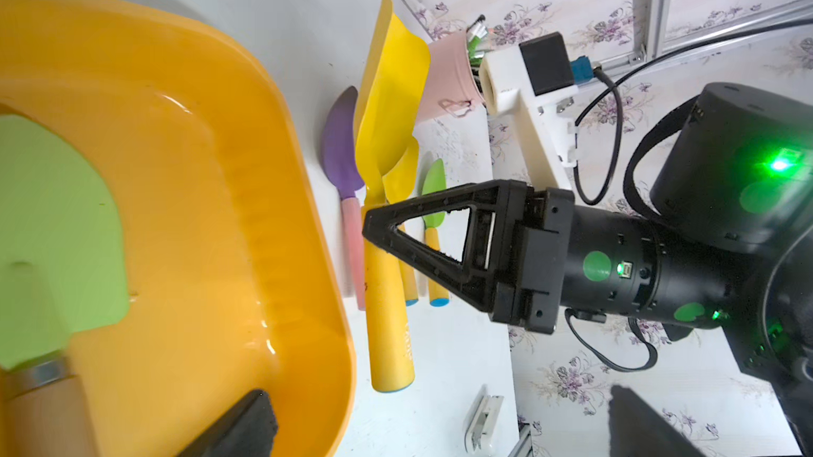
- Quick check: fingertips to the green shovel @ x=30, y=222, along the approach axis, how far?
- approximately 8 centimeters
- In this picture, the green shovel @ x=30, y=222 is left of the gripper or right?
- left
